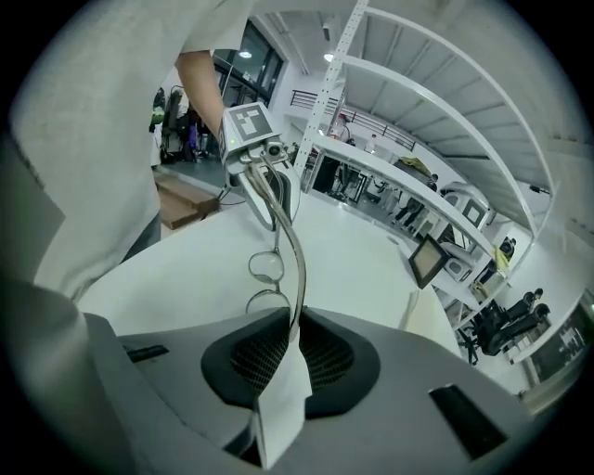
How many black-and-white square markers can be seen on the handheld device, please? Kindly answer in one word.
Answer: One
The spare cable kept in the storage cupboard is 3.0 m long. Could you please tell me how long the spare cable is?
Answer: It is 3.0 m long.
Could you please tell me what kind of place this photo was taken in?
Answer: It was taken indoors, in a room that looks like a workshop or lab.
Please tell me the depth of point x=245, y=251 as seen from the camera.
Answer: 0.217 metres
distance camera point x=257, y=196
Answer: 0.197 metres
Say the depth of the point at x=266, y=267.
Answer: 0.204 metres
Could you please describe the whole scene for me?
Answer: A fisheye view looks across a white tabletop, where a person in a pale top stands on the left with an arm near a handheld device that has a black-and-white square marker on it. A pair of glasses lies on the table. Behind it are white metal shelving, assorted equipment and a bright indoor space with a railing higher up.
